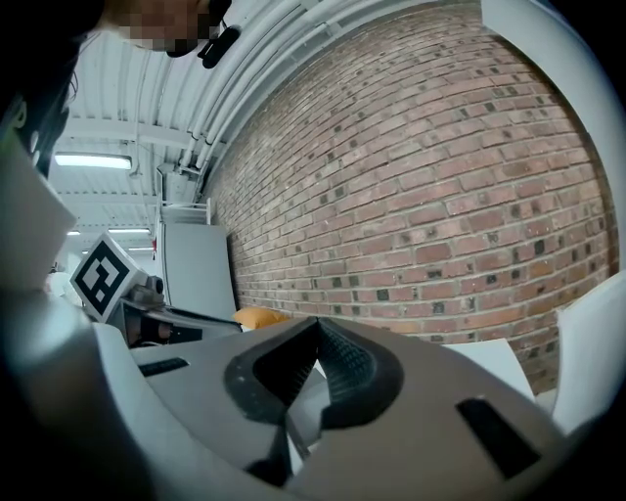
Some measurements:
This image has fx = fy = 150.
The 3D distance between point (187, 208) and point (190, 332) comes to 200 cm.
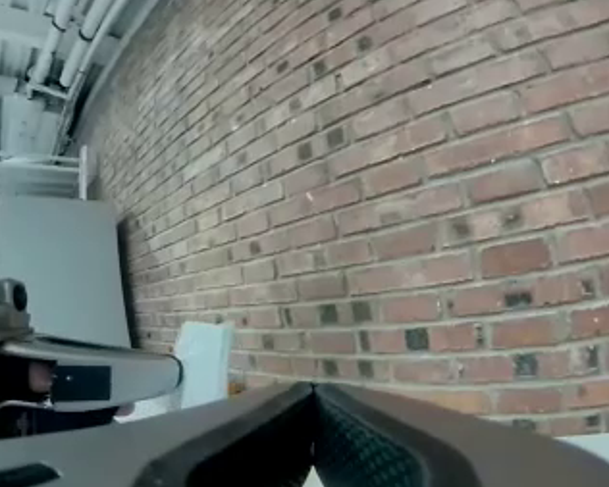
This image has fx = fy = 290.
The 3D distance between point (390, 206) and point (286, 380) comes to 47 cm.
